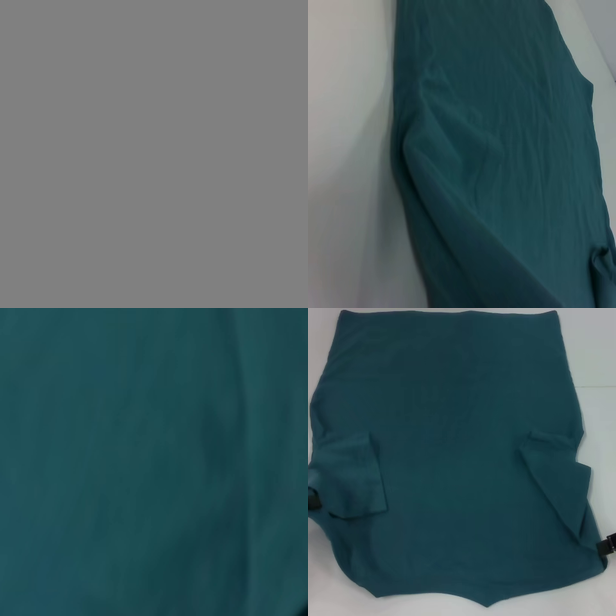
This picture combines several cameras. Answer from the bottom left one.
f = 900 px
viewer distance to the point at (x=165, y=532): 25.7 cm.
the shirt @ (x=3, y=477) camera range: 29.6 cm.
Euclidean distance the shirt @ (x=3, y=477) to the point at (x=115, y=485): 4.6 cm.
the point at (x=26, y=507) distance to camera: 28.8 cm.
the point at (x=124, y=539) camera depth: 26.4 cm.
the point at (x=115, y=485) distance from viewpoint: 27.0 cm.
